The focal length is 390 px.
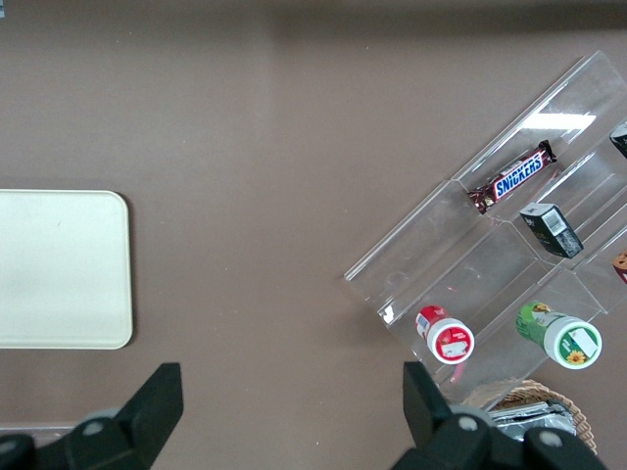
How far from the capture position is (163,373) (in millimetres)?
128

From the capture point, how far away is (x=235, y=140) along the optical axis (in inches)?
23.69

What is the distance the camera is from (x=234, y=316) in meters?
0.63

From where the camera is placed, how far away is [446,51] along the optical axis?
1.942 ft

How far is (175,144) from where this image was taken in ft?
1.98

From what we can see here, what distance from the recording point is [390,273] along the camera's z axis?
619mm

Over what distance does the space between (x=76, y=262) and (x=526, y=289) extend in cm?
70.8

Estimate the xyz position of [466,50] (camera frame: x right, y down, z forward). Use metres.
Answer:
(0.223, -0.276, 0.592)

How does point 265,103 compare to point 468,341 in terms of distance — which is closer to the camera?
point 468,341

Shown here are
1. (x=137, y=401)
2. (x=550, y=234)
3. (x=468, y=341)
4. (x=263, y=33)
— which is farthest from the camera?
(x=263, y=33)

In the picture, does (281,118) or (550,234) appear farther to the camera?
(281,118)

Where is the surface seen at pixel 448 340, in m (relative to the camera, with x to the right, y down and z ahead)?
(0.144, 0.121, 0.437)

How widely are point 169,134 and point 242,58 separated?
161 millimetres

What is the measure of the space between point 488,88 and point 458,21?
0.11 meters

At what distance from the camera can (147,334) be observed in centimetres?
63.4

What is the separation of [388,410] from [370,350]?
10.8 cm

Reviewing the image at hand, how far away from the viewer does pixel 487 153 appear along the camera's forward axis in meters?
0.60

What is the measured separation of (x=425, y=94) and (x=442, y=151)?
0.296ft

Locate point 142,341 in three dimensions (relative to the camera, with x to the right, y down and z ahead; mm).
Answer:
(-288, 178, 636)

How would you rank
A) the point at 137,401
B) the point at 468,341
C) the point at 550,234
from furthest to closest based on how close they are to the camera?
the point at 550,234
the point at 468,341
the point at 137,401

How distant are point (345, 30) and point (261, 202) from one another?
288mm

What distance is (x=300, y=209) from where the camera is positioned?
613 millimetres

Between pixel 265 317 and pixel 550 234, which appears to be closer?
pixel 550 234
